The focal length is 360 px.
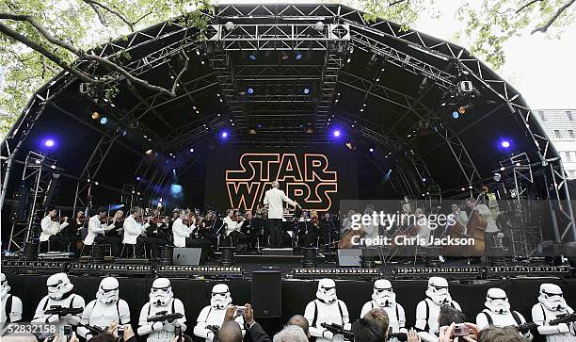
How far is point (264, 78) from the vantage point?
1334 cm

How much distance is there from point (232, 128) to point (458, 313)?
15903mm

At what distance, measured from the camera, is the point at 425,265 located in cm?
904

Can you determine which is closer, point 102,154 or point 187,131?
point 102,154

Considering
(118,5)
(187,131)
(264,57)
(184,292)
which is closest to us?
(184,292)

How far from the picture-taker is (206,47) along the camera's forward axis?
1085 centimetres

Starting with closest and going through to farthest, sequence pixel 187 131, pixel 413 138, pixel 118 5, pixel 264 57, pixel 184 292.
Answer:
pixel 184 292 < pixel 118 5 < pixel 264 57 < pixel 413 138 < pixel 187 131

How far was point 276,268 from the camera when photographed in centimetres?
782

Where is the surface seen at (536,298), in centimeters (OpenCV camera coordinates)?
(449, 229, 645)

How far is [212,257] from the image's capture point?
11.2 metres

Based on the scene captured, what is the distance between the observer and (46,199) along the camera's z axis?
1131 centimetres

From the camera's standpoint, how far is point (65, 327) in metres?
5.45

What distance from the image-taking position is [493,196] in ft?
42.2

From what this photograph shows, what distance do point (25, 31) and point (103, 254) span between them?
205 inches

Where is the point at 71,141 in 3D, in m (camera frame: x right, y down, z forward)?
(-7.49, -1.01, 12.34)

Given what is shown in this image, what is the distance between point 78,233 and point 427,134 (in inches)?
521

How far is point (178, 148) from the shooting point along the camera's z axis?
18.5 metres

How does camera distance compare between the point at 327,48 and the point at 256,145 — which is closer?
the point at 327,48

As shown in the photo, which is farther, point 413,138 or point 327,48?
point 413,138

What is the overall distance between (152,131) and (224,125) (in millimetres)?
3748

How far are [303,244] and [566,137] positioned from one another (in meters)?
37.9

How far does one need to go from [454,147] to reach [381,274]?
9.21m

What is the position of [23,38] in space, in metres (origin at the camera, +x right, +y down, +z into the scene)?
(-4.24, -2.13, 5.73)
